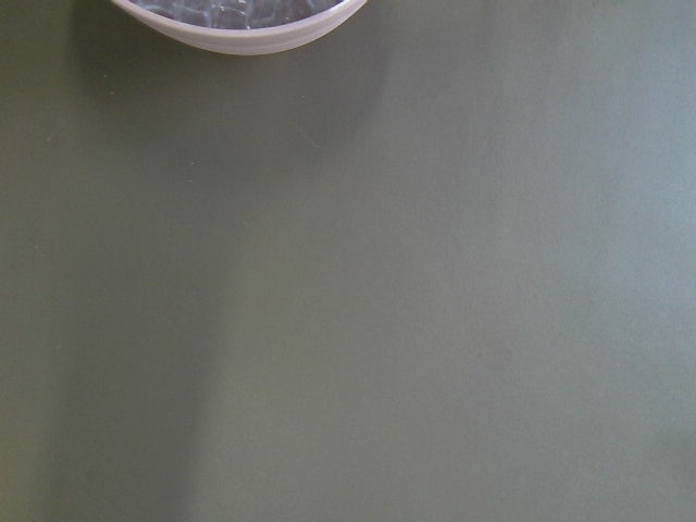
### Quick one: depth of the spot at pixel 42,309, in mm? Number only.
318

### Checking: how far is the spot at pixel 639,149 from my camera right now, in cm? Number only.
35.5

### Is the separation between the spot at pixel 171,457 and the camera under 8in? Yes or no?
No.

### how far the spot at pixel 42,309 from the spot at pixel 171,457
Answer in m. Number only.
0.125

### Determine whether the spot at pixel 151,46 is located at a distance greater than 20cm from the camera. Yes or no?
Yes.

